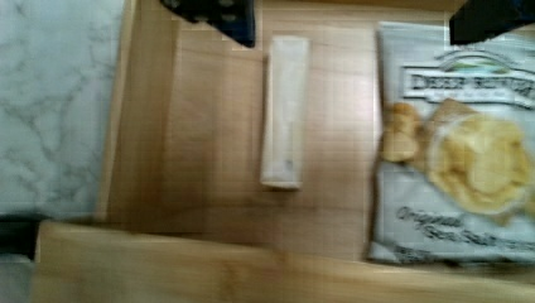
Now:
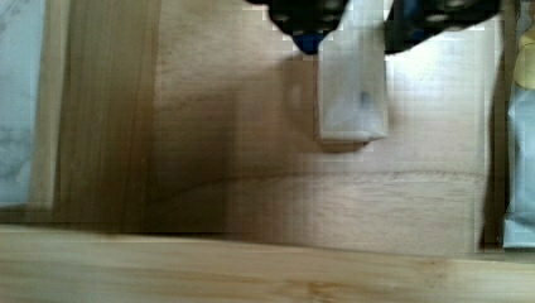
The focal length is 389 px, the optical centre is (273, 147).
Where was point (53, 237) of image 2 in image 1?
[109, 232]
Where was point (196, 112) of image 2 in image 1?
[190, 163]
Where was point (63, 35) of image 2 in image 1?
[119, 134]
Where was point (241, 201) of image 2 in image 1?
[214, 220]
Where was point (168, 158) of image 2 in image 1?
[171, 191]
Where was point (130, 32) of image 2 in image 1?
[152, 119]
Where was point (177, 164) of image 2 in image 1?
[176, 195]
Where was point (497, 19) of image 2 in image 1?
[380, 114]
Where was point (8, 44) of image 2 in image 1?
[75, 110]
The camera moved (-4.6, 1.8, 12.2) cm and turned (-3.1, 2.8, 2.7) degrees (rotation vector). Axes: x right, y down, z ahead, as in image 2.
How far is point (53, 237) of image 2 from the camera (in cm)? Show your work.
Same point in image 1: (109, 232)
Lens distortion: small
Without the rotation = (109, 232) rotated by (3.1, -2.8, -2.7) degrees = (92, 220)
Disparity in x = 92 - 53 = 39 px
Pixels from centre = 92 - 273 = -181 px
Depth = (focal length * move right - pixels from centre * move ahead) / disparity = (389 * (-4.6) - (-181) * 12.2) / 39 = (-1789.4 - (-2208.2)) / 39 = 418.8 / 39 = 10.7 cm
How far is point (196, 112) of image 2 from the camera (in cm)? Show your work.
Same point in image 1: (190, 163)
Lens distortion: small
Without the rotation = (190, 163) rotated by (3.1, -2.8, -2.7) degrees = (170, 146)
Disparity in y = 146 - 112 = 34 px
Pixels from centre = 146 - 147 = -1 px
Depth = (focal length * move down - pixels from centre * move ahead) / disparity = (389 * 1.8 - (-1) * 12.2) / 34 = (700.2 - (-12.2)) / 34 = 712.4 / 34 = 21.0 cm
